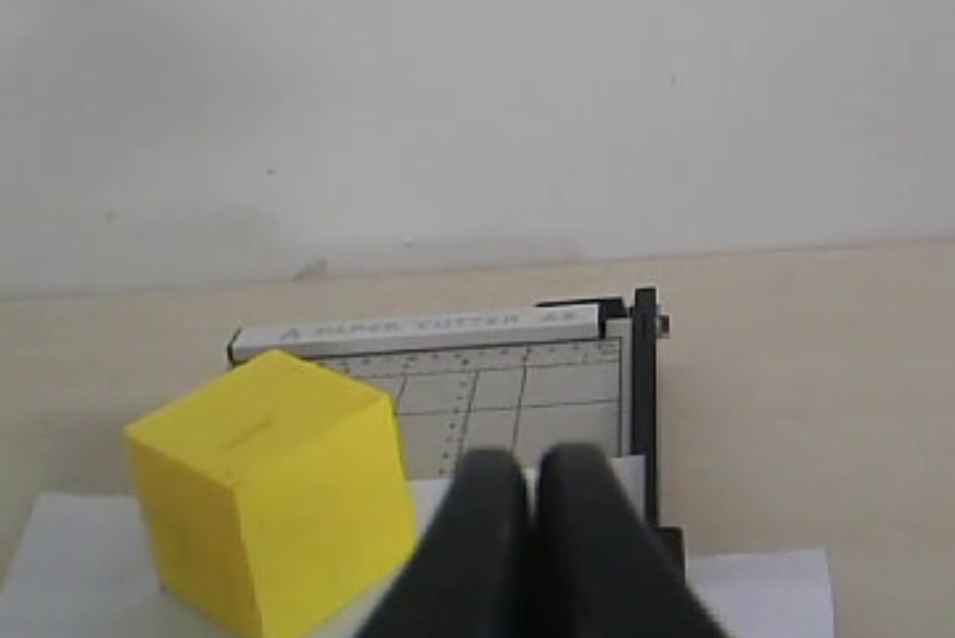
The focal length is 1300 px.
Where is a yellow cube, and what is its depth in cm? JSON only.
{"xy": [273, 499], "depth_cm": 37.8}
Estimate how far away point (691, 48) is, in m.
0.646
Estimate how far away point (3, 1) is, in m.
0.673
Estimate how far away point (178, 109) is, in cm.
68.9
